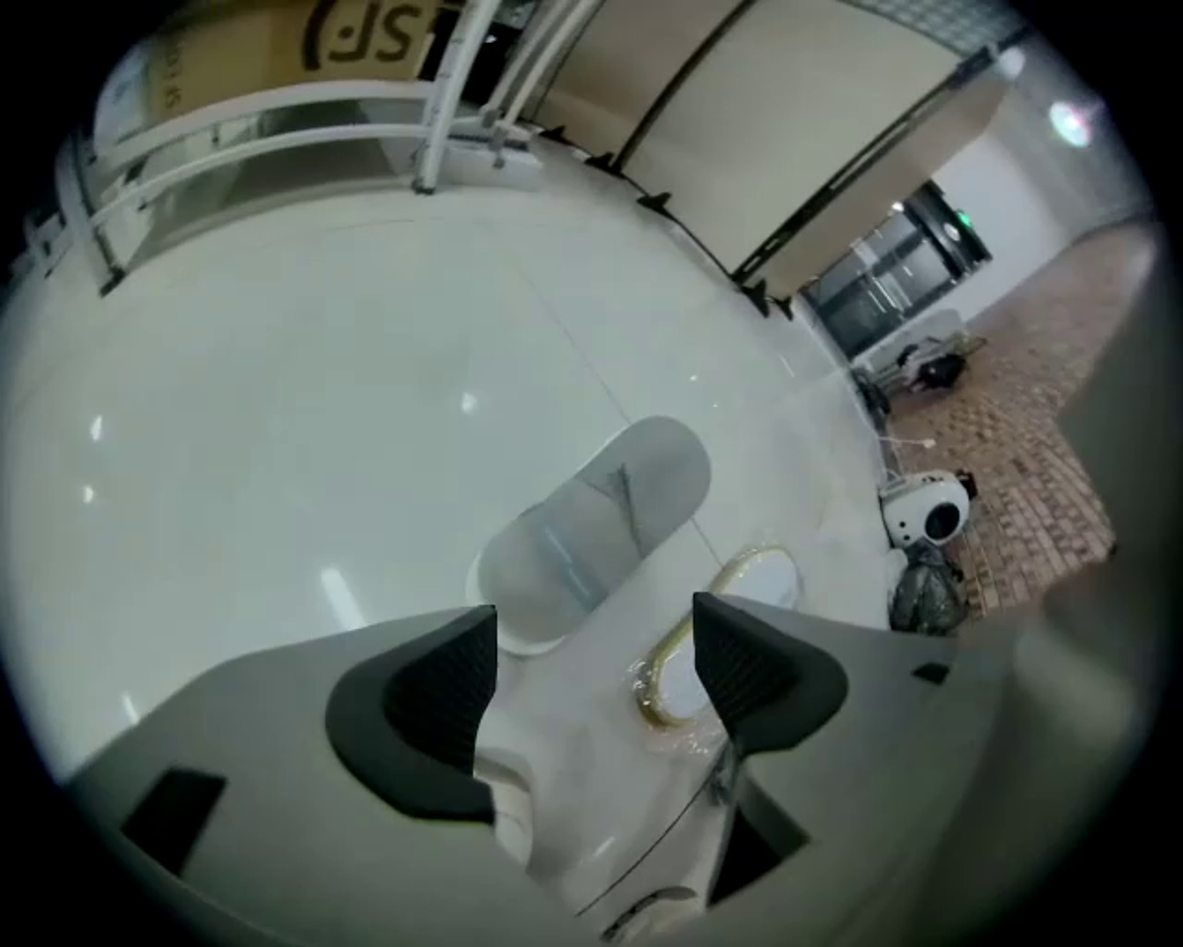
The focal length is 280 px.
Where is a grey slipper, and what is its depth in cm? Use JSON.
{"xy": [596, 516], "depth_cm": 24.8}
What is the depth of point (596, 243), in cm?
49.5
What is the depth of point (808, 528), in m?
0.451
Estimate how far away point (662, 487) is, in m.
0.300
